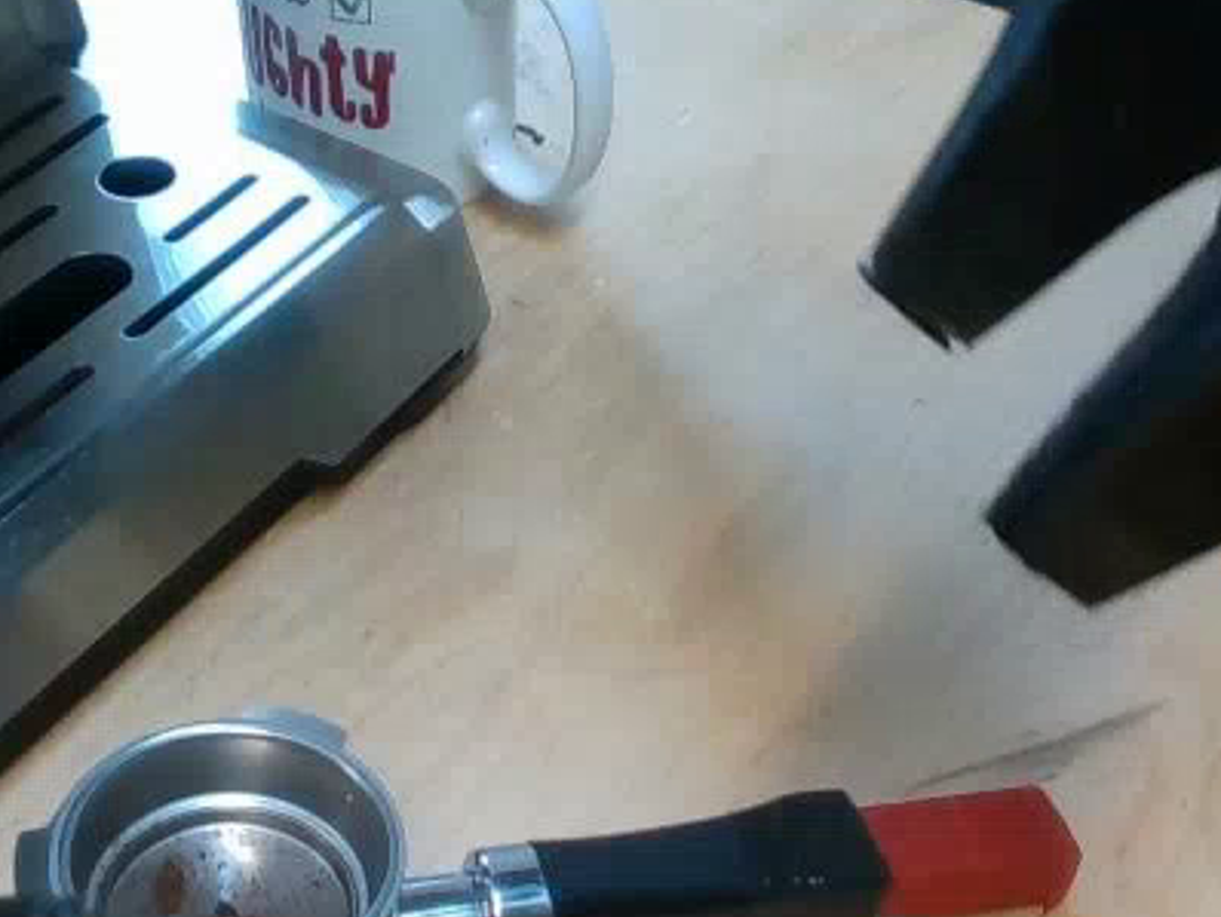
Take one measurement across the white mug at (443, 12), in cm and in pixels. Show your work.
Real size ≈ 10.4 cm
Edges: (240, 12), (596, 12)
Size in pixels = 596 − 240 = 356 px
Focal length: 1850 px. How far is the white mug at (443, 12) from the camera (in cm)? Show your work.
Depth = focal length × real size ÷ size in pixels = 1850 × 10.4 ÷ 356 = 54.0 cm
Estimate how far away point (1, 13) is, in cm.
48.7
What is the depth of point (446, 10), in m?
0.513
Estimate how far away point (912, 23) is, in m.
0.656
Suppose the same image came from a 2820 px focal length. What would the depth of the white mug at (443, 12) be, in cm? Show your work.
Depth = focal length × real size ÷ size in pixels = 2820 × 10.4 ÷ 356 = 82.4 cm
